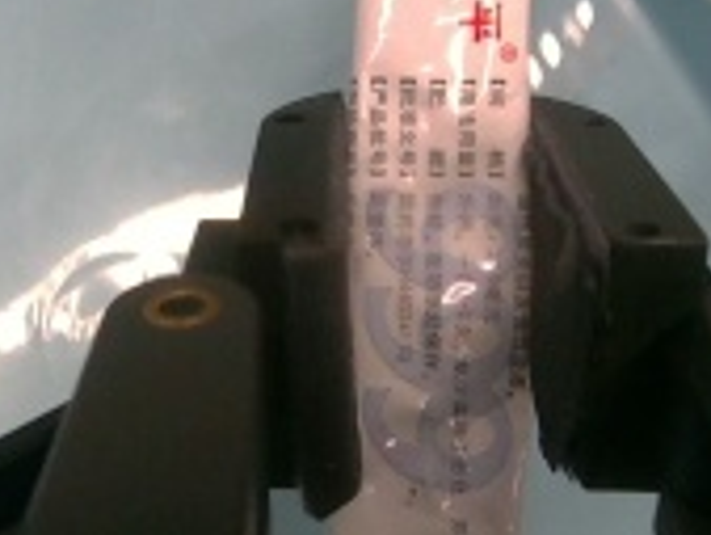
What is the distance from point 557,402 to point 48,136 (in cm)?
9.1

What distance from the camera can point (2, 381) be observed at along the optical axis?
5.30 inches

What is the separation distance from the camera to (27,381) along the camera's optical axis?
135 mm

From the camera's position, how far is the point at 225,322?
7.6 cm

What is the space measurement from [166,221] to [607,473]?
0.079 metres

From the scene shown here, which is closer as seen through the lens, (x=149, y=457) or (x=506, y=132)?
(x=149, y=457)

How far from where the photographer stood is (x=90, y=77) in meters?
0.142

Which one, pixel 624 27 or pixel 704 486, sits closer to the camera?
pixel 704 486

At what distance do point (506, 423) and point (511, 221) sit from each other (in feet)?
0.068

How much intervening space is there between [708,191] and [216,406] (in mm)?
102

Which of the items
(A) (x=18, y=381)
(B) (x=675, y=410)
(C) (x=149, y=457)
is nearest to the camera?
(C) (x=149, y=457)

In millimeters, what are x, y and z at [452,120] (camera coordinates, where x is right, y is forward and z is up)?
(9, 88, 14)

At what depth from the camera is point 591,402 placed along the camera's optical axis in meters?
0.082

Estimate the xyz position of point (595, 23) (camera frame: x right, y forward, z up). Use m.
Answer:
(0.039, 0.146, 0.039)

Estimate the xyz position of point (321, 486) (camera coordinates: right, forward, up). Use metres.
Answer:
(-0.003, 0.088, -0.021)

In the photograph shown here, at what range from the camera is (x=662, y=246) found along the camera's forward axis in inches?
3.01

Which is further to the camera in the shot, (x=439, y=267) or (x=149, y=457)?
(x=439, y=267)

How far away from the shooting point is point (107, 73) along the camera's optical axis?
14.2cm

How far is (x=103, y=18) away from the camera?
0.469 ft

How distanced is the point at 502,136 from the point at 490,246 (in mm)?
11

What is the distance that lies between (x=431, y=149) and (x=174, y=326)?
0.030 m

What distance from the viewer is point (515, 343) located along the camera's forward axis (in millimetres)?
93

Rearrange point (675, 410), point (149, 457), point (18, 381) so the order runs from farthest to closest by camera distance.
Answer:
point (18, 381), point (675, 410), point (149, 457)
